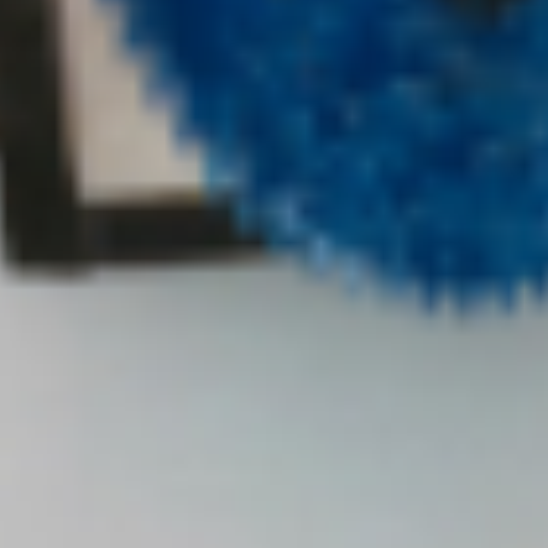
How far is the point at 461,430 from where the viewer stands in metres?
0.35

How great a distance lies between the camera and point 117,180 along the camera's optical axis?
34.3 cm

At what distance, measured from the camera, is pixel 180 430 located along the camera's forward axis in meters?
0.37

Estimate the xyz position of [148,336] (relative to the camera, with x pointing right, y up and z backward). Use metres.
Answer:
(-0.038, -0.019, -0.362)

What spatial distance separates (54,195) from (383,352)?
0.357 feet

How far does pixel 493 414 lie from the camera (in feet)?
1.16

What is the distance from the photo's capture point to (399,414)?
0.36 m

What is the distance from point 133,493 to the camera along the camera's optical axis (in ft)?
1.22

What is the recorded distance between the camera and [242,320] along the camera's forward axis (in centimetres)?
35.8

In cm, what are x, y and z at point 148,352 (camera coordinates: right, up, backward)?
(-3.9, -2.4, -36.3)

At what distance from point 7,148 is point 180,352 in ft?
0.27

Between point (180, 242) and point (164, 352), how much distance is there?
0.04 meters

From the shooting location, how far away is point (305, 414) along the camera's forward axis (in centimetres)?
36.0

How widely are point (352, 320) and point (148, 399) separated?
6.9cm

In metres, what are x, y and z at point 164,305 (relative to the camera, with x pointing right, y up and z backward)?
(-0.033, -0.010, -0.359)

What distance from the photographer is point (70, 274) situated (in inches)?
13.96
